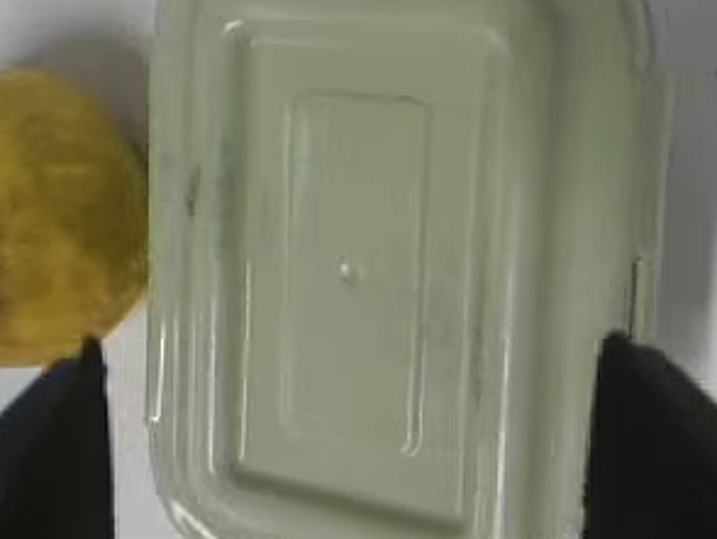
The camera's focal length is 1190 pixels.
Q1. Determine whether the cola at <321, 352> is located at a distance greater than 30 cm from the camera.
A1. I can't tell, because I don't see any cola.

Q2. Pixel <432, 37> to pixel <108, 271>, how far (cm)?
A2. Roughly 11.2 cm in a straight line.

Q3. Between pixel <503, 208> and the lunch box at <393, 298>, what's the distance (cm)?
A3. Approximately 2.8 cm.

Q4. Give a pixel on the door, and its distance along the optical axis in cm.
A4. I can't see the door here.

